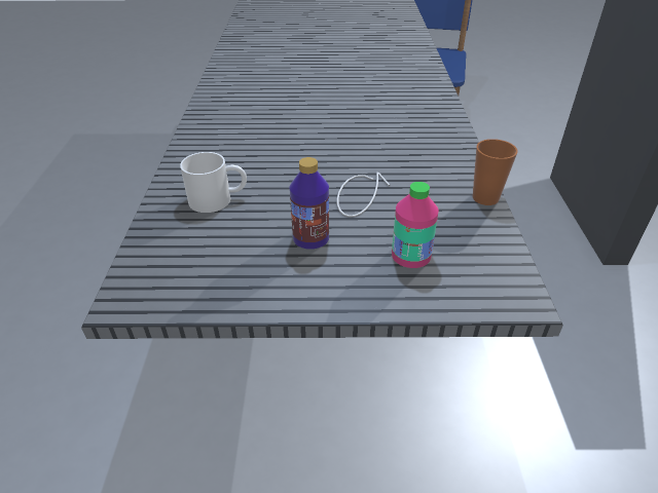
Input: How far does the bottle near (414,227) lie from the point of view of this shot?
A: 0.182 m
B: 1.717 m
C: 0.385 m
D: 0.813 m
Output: D
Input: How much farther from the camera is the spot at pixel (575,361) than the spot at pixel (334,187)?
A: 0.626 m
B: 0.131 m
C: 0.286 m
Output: A
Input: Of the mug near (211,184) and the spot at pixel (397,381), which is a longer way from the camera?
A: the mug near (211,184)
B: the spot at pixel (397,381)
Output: B
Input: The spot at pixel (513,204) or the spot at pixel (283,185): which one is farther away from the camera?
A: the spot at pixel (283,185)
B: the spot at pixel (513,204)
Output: B
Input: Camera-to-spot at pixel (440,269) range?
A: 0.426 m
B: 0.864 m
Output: B
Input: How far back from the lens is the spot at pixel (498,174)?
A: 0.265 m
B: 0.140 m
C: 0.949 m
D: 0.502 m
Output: C
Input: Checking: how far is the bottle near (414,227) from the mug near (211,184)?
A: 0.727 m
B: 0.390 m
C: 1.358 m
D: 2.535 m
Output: B
